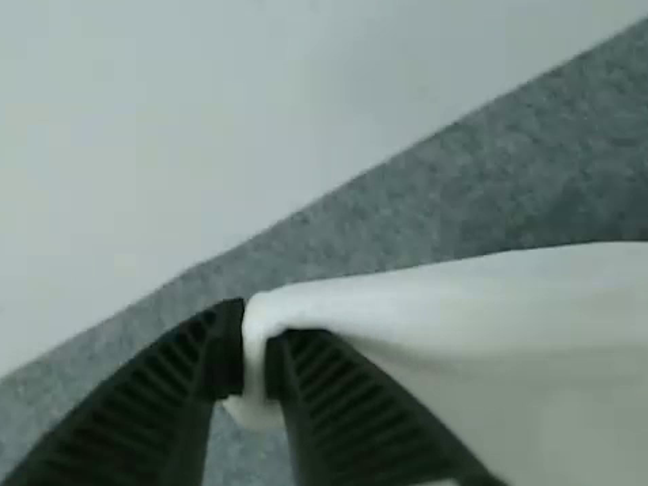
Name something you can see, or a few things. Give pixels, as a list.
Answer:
- white shirt (504, 334)

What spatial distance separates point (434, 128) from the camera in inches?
15.38

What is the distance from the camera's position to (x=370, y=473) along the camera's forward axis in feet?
0.28

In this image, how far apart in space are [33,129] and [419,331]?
0.876 feet

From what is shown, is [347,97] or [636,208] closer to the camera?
[636,208]

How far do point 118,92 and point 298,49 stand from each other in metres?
0.10

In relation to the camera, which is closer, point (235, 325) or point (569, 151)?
point (235, 325)

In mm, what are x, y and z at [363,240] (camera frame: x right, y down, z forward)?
(24, -1, 377)

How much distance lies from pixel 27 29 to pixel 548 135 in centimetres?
28.3

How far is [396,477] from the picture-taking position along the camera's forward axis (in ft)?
0.27

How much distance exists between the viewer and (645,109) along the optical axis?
0.34 metres

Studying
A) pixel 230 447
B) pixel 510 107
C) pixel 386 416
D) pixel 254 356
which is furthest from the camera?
pixel 510 107

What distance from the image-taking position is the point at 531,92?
37.7 cm

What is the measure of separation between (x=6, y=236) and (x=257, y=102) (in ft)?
0.58

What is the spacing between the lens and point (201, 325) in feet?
0.41

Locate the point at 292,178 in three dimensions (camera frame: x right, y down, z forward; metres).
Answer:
(-0.020, -0.041, 0.391)

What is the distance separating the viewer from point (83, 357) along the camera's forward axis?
1.419 ft

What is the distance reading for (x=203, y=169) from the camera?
36.8cm
